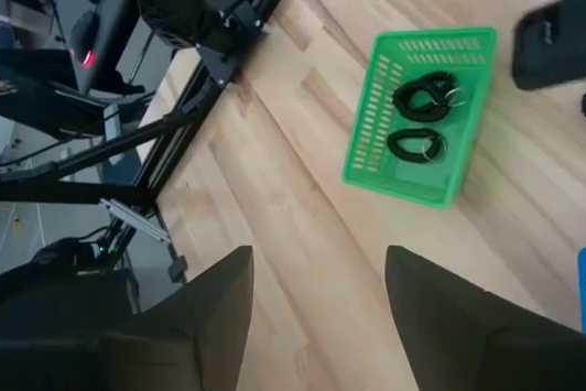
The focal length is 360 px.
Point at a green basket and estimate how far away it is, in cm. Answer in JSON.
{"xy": [418, 53], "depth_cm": 35.1}
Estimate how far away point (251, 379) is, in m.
0.533
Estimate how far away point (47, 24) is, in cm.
438.1
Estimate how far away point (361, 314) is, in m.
0.414
